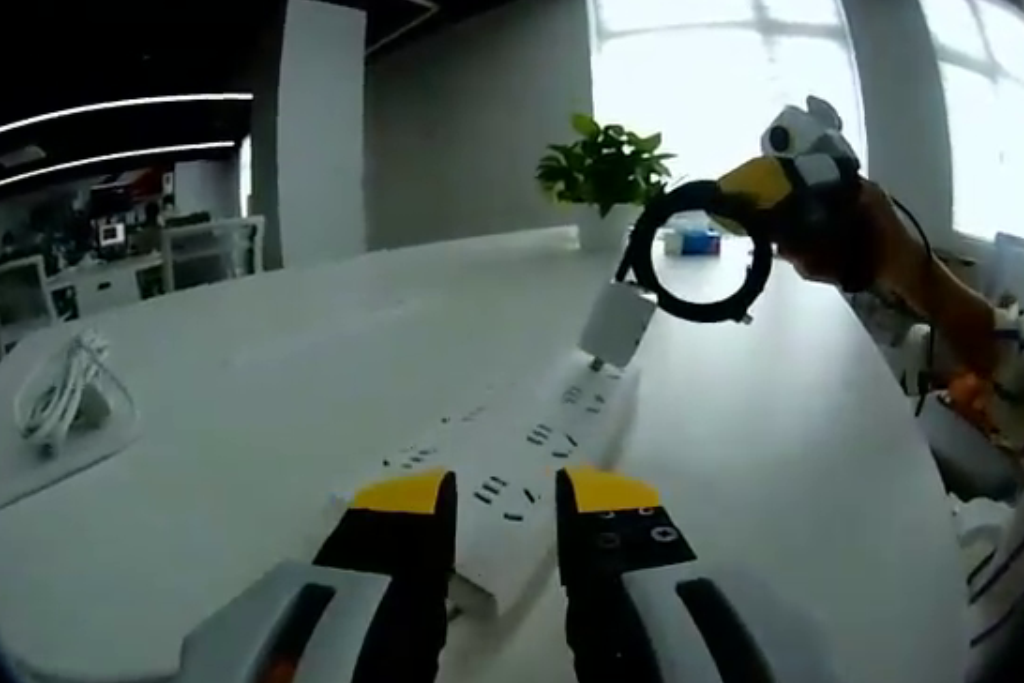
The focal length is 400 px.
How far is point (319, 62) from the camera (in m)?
2.441
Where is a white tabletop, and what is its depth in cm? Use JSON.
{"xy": [254, 379], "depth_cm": 29.6}
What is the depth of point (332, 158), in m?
2.724
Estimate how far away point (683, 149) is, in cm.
205.3
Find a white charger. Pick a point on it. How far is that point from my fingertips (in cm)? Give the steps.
Where the fingertips would meet: pixel (487, 440), depth ≈ 12.4 cm
White charger: pixel (616, 319), depth ≈ 23.4 cm
Forward = object depth - fingertip depth = 23.4 - 12.4 = 11.0 cm
Right of the fingertips ≈ 7.6 cm
Down from the fingertips ≈ -3.1 cm
Straight-line distance = √(forward² + right² + down²) = √(11.0² + 7.6² + (-3.1)²) = 13.7 cm
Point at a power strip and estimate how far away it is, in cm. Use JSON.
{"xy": [516, 464], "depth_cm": 17.0}
